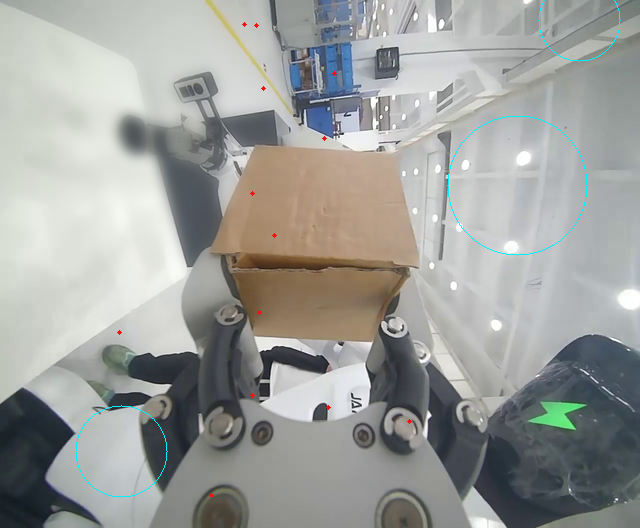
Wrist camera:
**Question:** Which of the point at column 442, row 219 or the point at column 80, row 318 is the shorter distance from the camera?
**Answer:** point at column 80, row 318

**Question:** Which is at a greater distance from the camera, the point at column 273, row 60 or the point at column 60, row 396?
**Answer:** point at column 273, row 60

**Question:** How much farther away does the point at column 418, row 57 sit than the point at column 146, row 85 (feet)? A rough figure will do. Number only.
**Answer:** 17

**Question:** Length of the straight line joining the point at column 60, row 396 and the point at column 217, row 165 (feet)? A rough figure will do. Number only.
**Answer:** 3

